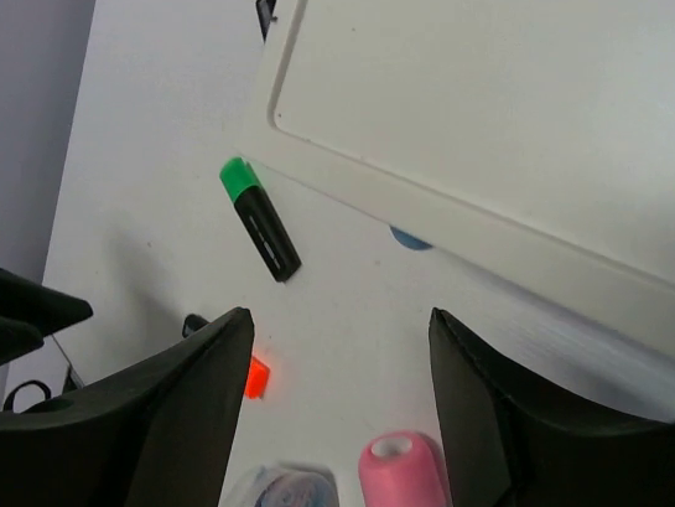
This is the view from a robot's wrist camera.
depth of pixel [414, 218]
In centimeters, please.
Looks like 9.7 cm.
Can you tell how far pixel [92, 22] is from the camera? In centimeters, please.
I'd say 60.5 cm.
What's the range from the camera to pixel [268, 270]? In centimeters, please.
It's about 37.1 cm away.
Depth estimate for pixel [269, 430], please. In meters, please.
I'd estimate 0.363 m.
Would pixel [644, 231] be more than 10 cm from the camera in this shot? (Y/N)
N
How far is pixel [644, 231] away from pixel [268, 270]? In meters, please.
Roughly 0.317 m.
